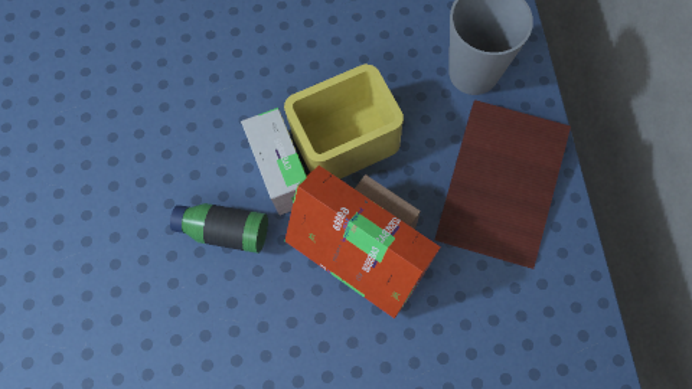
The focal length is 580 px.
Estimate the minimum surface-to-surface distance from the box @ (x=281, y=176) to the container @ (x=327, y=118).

About 0.5cm

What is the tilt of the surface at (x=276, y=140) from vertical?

About 90°

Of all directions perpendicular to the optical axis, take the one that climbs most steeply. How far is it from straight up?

About 71°

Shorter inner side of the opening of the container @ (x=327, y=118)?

About 6.9cm

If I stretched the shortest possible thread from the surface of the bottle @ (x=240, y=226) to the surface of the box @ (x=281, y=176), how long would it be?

About 1.2cm

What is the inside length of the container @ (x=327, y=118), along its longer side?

About 9.7cm

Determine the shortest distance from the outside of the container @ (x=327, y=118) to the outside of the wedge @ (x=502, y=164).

About 7.1cm

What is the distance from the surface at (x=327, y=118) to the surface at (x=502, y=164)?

About 21.6cm

